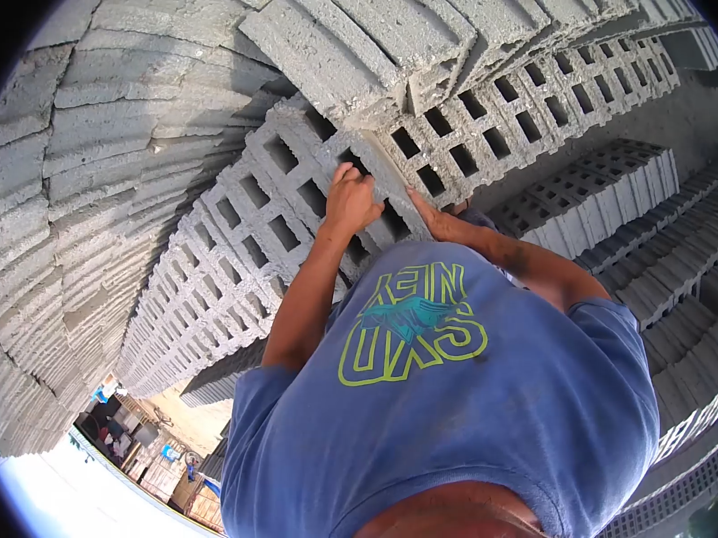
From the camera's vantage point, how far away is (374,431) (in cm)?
15.4

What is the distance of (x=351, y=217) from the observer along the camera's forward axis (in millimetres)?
442

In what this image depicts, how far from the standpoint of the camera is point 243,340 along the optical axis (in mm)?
760

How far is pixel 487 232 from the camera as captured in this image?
44.6 centimetres

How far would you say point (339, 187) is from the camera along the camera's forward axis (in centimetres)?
45.7

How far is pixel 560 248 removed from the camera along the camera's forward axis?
801 mm

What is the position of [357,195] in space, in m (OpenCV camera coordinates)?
(-0.003, -0.121, 0.441)

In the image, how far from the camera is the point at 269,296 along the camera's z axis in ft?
2.15

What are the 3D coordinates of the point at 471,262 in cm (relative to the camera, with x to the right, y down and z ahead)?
(15.3, -1.0, 35.7)

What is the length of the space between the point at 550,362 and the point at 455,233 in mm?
352

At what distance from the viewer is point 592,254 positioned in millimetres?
924

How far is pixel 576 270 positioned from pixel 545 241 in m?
0.61

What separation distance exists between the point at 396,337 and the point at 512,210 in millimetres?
1058

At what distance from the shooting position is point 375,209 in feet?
1.53

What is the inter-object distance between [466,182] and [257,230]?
500 millimetres

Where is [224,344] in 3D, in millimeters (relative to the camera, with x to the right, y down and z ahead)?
(-442, 238, 801)

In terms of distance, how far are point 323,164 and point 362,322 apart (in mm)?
332

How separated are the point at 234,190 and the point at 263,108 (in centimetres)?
21.9
